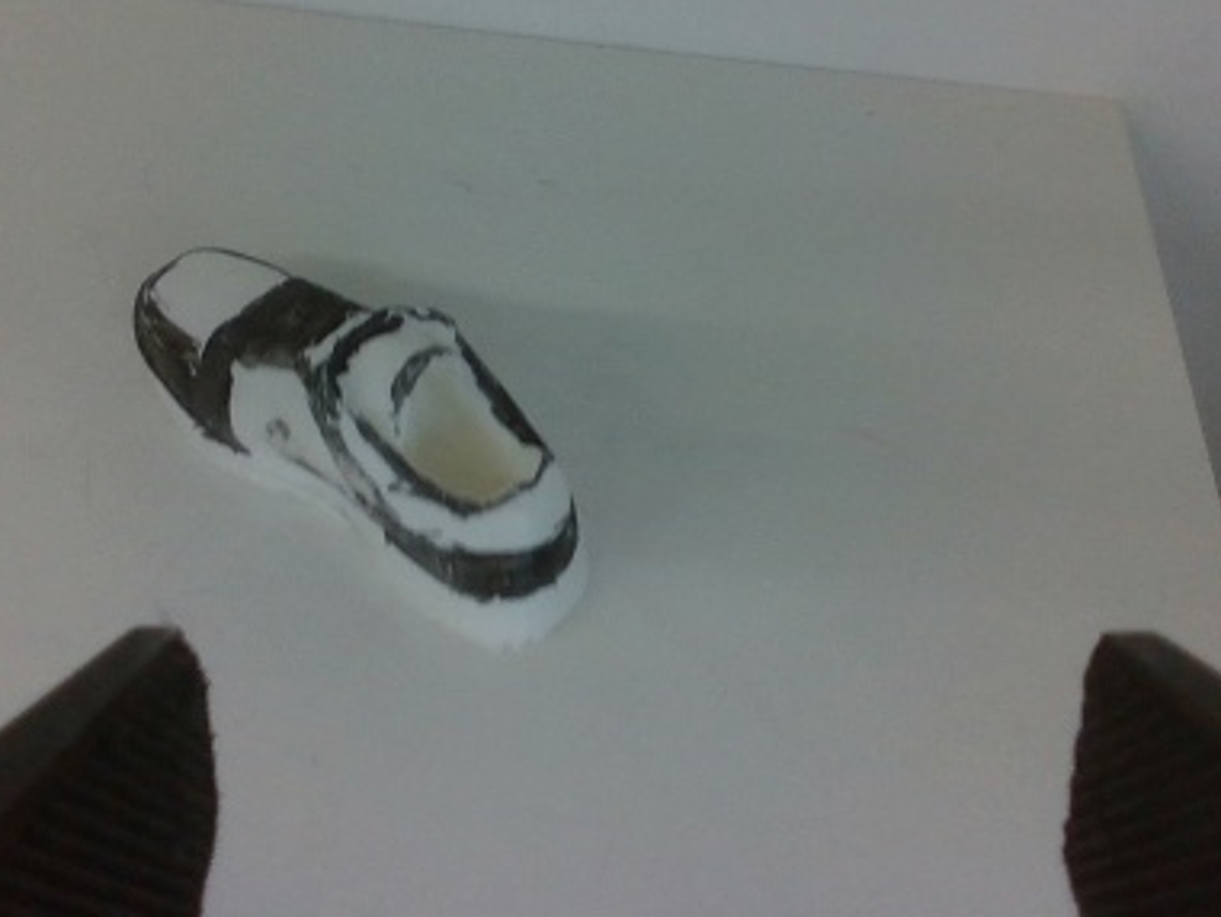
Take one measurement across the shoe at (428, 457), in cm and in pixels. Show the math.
Real span ≈ 16.4 cm
Opposite edges: (176, 259), (584, 580)
Apparent span = sqrt((584 - 176)^2 + (580 - 259)^2) = 519 px
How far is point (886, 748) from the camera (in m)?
0.394
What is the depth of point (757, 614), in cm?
42.1
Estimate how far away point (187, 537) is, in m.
0.430
